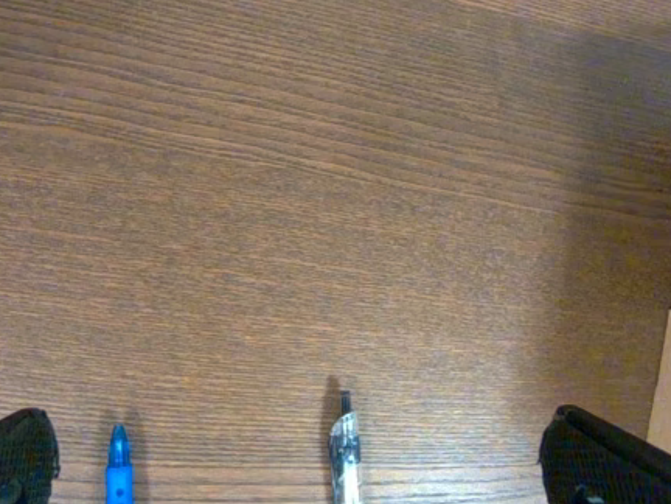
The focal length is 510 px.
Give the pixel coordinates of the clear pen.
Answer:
(345, 461)

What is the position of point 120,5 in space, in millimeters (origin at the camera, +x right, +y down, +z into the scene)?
(-101, -116, 231)

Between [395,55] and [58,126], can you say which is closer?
[58,126]

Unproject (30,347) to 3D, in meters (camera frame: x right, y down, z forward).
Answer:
(-0.133, 0.042, 0.212)

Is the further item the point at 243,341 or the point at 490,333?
the point at 490,333

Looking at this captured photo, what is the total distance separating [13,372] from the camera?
20.9 centimetres

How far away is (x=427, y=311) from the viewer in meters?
0.258

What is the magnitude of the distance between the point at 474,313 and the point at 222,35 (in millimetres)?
188

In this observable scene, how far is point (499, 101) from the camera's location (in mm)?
277

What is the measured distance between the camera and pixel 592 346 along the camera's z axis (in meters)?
0.281

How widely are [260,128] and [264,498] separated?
0.575 feet

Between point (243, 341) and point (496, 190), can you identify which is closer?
point (243, 341)

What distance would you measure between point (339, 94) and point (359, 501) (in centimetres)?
20.0

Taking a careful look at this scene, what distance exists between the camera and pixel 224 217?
0.236m

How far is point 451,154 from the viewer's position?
0.878 ft

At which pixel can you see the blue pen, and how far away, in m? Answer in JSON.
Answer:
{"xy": [115, 481], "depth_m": 0.207}

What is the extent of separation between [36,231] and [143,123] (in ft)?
0.223

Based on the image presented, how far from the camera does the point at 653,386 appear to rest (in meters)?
0.287

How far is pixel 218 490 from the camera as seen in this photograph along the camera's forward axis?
0.745 feet
